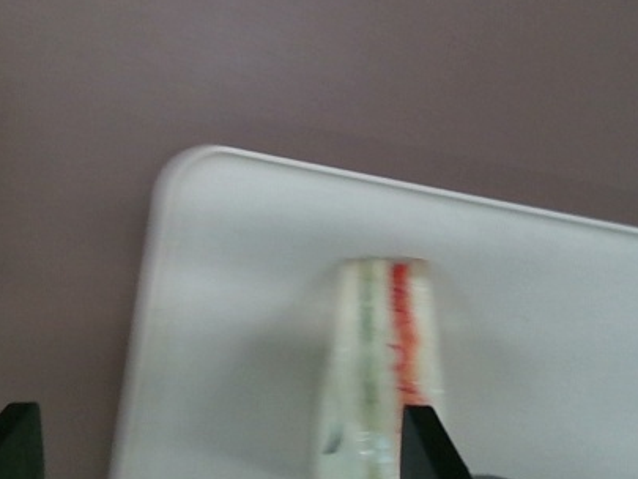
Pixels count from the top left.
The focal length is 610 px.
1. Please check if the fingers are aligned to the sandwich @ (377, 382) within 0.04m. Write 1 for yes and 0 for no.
0
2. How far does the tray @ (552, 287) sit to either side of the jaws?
0.177m right
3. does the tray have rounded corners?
yes, the corner in view is rounded.
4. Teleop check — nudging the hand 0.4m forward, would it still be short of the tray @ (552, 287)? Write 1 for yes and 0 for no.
0
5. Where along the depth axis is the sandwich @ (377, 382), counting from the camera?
0.301m
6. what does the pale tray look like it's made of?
smooth plastic, it seems
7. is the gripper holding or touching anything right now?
it doesn't look like it's holding anything, though one dark finger overlaps the striped item in view so i can't tell if they touch.
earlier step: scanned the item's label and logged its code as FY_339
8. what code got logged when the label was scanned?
FY_339
